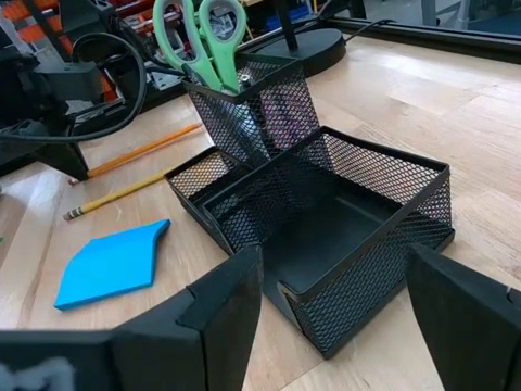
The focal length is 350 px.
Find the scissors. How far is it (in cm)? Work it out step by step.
Position in the image: (219, 77)
Opposite edges: (160, 46), (237, 46)
Size in pixels = 237 - 160 = 77 px
Actual size ≈ 6.0 cm
Distance = focal length × actual size / size in pixels = 350 × 6.0 / 77 = 27.3 cm
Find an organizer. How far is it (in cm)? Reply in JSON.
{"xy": [261, 120], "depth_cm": 23.0}
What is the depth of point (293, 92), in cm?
22.9
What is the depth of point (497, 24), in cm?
156.9
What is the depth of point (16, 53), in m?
0.352
